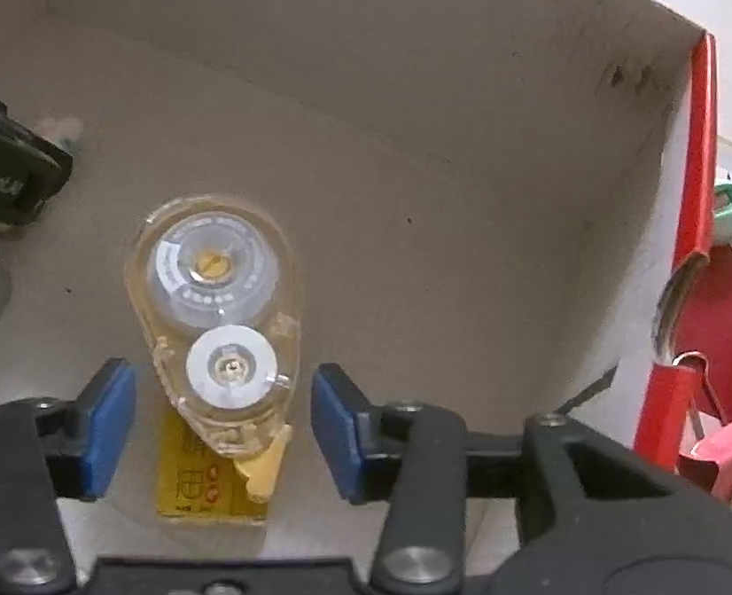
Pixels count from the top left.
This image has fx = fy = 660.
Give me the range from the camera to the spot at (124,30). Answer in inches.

10.7

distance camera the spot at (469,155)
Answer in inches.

10.3

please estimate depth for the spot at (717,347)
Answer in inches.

9.9

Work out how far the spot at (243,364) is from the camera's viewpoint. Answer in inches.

6.9

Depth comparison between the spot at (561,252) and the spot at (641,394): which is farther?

spot at (561,252)

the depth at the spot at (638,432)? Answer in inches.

4.9

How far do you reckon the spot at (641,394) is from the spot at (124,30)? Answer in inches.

10.3

